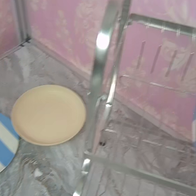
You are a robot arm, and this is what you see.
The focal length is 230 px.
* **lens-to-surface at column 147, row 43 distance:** 59 cm
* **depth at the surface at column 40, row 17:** 81 cm
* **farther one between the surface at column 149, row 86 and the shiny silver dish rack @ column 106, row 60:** the surface at column 149, row 86
